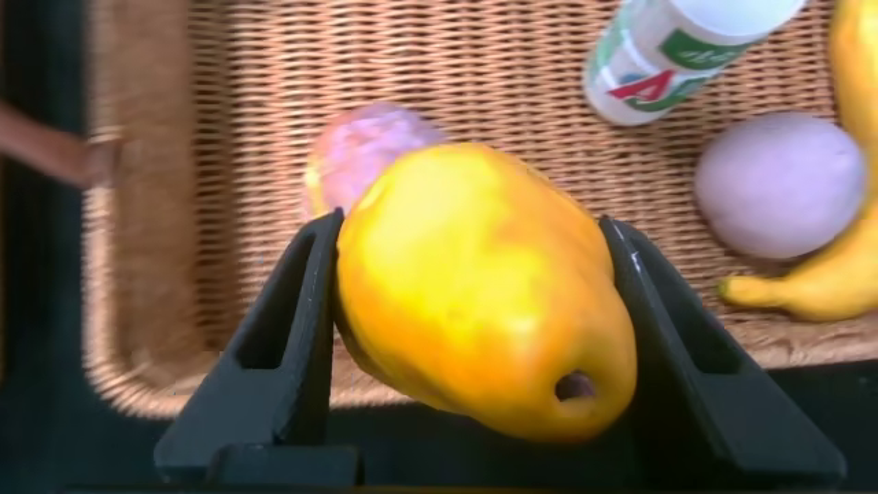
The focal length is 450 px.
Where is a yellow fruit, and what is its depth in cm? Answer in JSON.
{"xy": [489, 323], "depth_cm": 7.3}
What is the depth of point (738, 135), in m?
0.209
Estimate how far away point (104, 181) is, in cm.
16.6
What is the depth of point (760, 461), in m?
0.066
